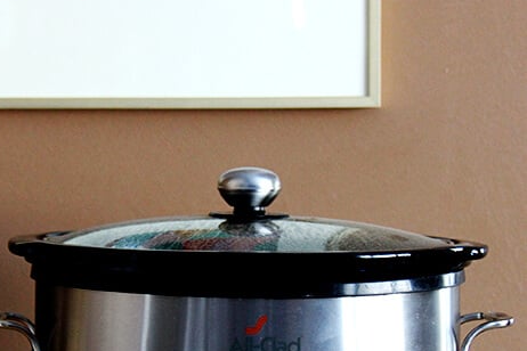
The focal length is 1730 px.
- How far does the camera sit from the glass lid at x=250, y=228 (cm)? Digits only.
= 143.6
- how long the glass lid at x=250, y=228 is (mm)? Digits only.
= 337
